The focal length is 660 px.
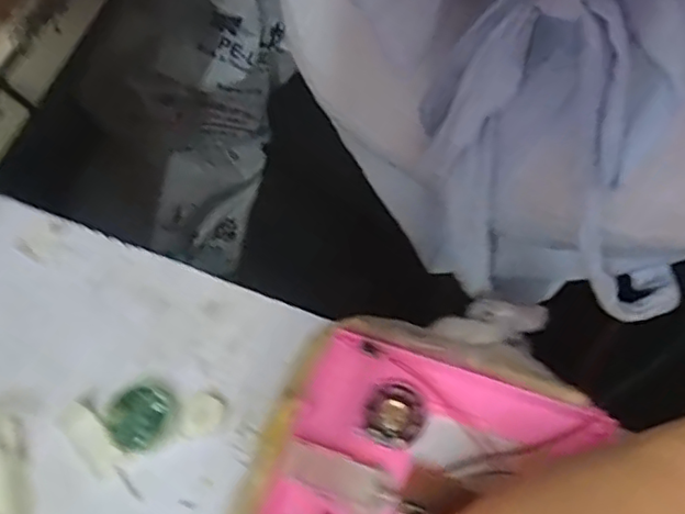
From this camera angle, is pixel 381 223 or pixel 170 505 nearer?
pixel 170 505

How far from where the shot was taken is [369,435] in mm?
298

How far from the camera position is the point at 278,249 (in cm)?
51.0

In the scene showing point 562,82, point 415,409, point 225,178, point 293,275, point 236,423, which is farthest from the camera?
point 225,178

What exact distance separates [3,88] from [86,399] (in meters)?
0.226

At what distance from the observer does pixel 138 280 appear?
0.372m

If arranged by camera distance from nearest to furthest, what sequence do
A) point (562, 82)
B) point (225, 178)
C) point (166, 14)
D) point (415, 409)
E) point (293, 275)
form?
point (562, 82) < point (415, 409) < point (293, 275) < point (166, 14) < point (225, 178)

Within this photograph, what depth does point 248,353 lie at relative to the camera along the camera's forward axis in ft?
1.152

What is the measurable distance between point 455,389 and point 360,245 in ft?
0.771

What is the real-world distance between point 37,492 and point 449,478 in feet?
0.668

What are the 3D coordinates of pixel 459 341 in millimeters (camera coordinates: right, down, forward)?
(56, 40, 316)

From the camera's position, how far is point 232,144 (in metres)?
1.016

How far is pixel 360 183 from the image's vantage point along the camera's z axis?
52.7 centimetres

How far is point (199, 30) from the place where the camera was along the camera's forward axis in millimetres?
840

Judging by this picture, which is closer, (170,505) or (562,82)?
(562,82)

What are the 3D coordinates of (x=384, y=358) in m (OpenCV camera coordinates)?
(0.020, 0.048, 0.309)

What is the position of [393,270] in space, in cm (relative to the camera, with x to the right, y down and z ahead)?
(4.1, 1.1, 52.7)

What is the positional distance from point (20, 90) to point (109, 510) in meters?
0.287

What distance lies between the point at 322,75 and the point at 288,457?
173mm

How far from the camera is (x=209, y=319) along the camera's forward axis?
1.182ft

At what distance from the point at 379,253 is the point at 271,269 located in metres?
0.088

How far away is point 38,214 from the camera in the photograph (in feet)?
1.290

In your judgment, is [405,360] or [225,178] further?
[225,178]
